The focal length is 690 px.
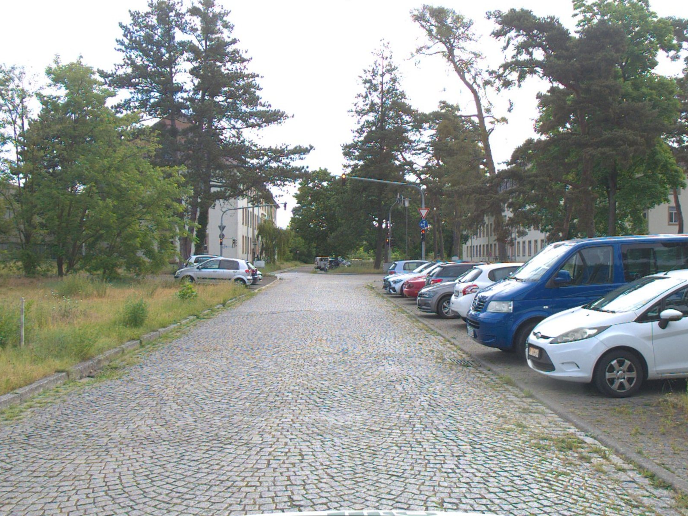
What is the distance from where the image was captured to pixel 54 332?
11.3 metres

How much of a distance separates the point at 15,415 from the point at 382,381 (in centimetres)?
429

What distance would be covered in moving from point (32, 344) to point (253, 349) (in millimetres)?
3502

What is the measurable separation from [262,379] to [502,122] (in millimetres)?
44863

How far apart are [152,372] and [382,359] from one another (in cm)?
352

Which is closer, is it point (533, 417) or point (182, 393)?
point (533, 417)

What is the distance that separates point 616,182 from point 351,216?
33.9 meters

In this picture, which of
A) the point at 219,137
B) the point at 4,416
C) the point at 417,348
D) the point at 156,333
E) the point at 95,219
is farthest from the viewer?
the point at 219,137

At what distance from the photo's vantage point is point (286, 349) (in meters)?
12.0

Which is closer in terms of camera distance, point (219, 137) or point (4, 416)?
point (4, 416)

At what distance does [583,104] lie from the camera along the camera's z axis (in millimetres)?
33778

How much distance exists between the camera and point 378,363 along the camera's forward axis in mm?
10622

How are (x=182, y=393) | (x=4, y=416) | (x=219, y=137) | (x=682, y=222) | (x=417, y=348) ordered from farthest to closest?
(x=682, y=222) > (x=219, y=137) > (x=417, y=348) > (x=182, y=393) > (x=4, y=416)

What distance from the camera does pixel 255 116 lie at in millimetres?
53562

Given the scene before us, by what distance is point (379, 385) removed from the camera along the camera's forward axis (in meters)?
8.64

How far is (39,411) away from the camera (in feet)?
24.7

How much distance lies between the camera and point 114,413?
287 inches

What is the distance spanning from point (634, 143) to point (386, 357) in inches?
1024

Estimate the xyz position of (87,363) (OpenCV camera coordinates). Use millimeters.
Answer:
(-3799, 1483, 10275)

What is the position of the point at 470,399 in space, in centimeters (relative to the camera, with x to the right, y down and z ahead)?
(149, 158, 817)

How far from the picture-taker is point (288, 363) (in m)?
10.4

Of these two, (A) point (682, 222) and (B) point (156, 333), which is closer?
(B) point (156, 333)

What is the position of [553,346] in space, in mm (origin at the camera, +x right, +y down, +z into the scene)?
(2645, 1061, 8758)
